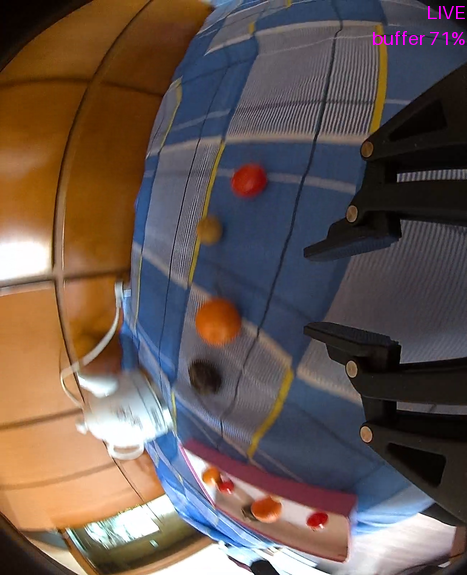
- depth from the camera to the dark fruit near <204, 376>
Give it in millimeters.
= 217
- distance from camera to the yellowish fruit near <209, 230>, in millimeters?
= 196
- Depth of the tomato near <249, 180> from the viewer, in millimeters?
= 159
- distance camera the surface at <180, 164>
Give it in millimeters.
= 246
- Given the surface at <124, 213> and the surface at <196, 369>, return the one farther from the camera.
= surface at <124, 213>
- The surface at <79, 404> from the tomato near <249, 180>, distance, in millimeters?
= 653
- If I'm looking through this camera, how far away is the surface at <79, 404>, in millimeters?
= 402
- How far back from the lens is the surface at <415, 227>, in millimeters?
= 99
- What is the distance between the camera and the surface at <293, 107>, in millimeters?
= 138
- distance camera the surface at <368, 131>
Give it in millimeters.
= 104
